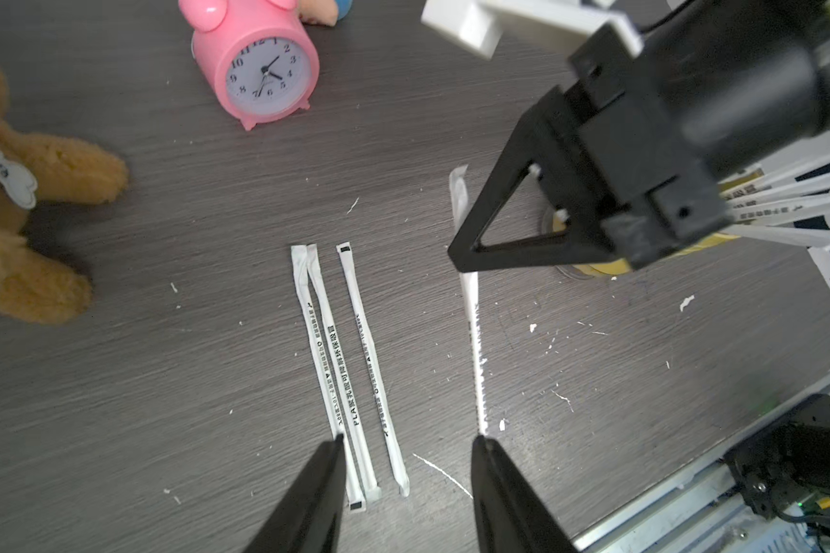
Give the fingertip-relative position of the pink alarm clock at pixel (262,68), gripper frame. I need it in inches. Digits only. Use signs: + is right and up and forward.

[-5, +5, +11]

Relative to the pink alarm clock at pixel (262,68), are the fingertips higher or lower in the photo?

lower

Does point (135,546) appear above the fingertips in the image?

no

